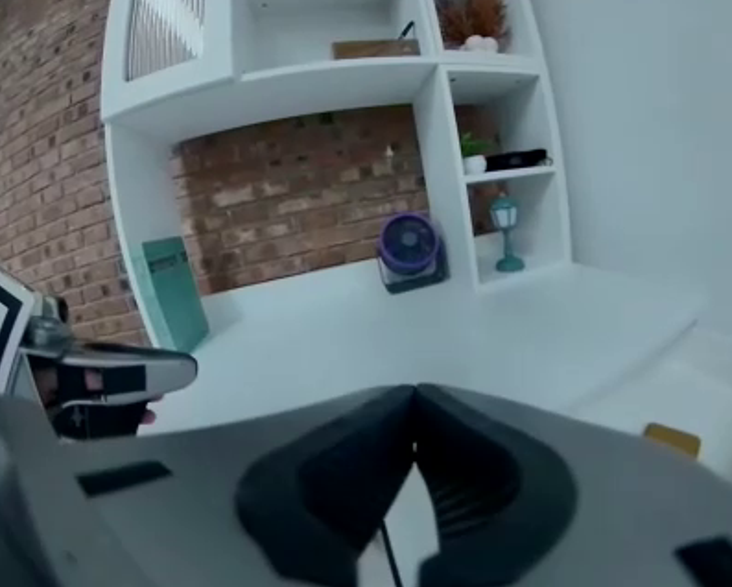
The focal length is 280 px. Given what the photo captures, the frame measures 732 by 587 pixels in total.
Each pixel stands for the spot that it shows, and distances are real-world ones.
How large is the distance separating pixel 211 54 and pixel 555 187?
2.639 feet

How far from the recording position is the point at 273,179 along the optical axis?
76.1 centimetres

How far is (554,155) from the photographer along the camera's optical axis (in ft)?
1.694

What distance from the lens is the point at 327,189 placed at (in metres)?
0.786

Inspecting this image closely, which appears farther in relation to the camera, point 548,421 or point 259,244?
point 259,244

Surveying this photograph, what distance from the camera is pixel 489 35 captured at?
1.572 ft

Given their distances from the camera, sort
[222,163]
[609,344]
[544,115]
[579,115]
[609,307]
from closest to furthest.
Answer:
[609,344]
[609,307]
[579,115]
[544,115]
[222,163]

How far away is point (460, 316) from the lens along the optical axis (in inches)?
19.92

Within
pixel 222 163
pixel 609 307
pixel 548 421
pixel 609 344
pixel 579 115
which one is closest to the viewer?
pixel 548 421

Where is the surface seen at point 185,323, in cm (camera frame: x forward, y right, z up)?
(61.1, -41.3, -7.9)

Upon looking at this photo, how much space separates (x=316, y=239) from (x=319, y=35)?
0.588 metres

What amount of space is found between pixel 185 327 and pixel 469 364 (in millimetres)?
600

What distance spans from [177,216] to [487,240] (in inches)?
35.32

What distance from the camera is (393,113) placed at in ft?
2.421

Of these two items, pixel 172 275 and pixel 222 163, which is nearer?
pixel 172 275

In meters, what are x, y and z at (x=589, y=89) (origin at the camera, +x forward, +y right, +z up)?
(0.392, 0.489, 0.447)

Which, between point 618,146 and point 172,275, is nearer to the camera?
point 618,146

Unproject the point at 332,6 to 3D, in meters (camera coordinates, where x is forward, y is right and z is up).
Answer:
(0.545, -0.134, 0.785)

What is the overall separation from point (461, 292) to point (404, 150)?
481 millimetres

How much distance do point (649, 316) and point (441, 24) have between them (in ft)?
2.603

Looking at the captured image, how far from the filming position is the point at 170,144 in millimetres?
657

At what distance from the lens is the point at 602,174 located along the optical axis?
1.480ft

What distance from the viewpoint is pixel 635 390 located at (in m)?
0.327
